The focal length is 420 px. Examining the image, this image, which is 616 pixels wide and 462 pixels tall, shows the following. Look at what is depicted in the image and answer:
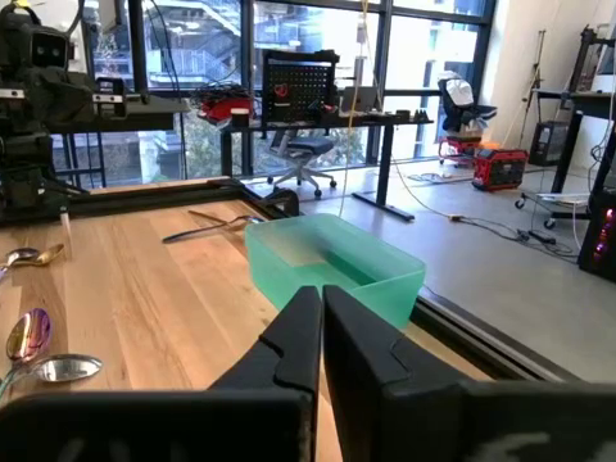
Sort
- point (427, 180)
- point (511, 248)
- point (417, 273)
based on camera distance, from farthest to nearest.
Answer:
point (427, 180), point (511, 248), point (417, 273)

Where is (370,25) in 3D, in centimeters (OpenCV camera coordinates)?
(57.7, -193.0, 395.0)

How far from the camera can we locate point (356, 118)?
2845 mm

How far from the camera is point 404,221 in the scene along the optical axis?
3.349 metres

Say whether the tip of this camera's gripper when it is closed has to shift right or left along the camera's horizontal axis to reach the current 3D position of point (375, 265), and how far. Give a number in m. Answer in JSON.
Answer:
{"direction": "right", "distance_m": 0.072}

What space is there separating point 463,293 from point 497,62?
332.7cm

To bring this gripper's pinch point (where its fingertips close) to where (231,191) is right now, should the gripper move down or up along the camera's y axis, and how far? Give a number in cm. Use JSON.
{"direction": "up", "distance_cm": 9.6}

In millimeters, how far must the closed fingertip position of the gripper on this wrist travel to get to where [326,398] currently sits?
250

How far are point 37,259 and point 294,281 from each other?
0.355 metres

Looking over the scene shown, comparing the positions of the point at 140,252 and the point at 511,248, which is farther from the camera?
the point at 511,248

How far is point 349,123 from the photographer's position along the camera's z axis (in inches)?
108.67

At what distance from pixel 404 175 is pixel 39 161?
4205mm

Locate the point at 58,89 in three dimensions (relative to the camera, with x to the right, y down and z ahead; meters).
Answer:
(-0.289, -0.164, 0.462)

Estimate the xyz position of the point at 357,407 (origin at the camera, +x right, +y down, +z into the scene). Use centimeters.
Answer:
(0.8, 3.0, 7.2)

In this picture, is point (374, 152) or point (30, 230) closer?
point (30, 230)

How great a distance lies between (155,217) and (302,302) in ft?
2.181

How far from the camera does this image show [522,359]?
367mm

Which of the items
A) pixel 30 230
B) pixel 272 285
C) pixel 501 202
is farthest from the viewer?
pixel 501 202

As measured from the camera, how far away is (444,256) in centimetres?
276.5

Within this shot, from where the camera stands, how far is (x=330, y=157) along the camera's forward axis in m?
4.336

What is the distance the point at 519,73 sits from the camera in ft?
15.224

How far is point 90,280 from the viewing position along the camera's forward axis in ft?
1.589

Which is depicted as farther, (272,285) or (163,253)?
(163,253)

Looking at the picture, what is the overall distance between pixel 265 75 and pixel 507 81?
3.444 m

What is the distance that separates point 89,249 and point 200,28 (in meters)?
3.279

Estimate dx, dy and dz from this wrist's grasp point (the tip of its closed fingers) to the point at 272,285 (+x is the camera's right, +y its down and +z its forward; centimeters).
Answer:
(-4.1, 3.9, 33.3)

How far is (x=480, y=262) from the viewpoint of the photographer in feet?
8.801
